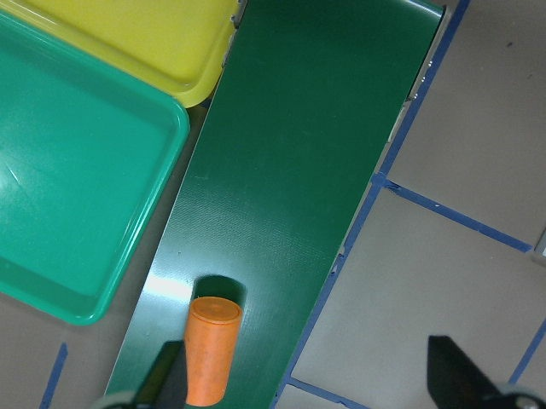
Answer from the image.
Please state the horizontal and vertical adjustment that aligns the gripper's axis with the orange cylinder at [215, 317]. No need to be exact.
Left by 6cm and down by 6cm

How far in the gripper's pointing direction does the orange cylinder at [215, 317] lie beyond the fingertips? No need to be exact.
Around 17cm

